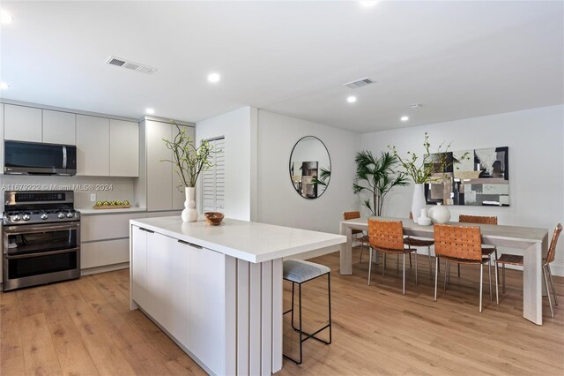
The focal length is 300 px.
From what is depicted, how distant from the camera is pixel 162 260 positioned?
2.47 m

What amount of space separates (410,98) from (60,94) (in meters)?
4.40

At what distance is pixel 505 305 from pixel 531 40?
8.44 feet

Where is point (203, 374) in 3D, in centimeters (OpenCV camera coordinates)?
(-52, 124, 198)

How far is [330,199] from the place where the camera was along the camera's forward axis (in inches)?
227

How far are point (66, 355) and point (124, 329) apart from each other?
452 mm

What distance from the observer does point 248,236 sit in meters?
2.15

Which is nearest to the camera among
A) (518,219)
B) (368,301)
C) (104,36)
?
(104,36)

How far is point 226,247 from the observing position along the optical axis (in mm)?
1736

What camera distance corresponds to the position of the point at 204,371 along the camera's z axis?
202cm

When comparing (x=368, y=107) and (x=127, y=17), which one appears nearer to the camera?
(x=127, y=17)

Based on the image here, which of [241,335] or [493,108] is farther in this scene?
[493,108]

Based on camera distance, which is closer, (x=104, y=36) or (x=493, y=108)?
(x=104, y=36)

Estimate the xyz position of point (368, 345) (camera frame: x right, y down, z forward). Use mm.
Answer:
(685, 1241, 2352)

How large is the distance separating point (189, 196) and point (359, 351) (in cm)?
204

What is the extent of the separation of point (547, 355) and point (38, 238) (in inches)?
210

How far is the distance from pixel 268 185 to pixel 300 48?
2.45 metres

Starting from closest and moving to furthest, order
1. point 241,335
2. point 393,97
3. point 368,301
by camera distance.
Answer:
point 241,335 → point 368,301 → point 393,97

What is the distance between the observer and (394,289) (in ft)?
12.0

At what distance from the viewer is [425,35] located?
7.56 ft

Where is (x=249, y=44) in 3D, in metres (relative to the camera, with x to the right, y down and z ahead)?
(-0.26, -1.17, 2.43)

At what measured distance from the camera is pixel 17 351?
227 cm

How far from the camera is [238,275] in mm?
1825
